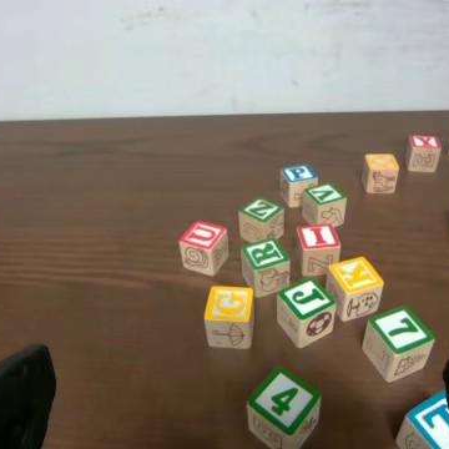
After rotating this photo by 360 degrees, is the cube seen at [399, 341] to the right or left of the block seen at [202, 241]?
right
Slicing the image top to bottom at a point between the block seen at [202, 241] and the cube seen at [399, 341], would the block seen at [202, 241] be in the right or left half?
left
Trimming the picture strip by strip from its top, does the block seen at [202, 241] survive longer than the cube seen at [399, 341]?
no
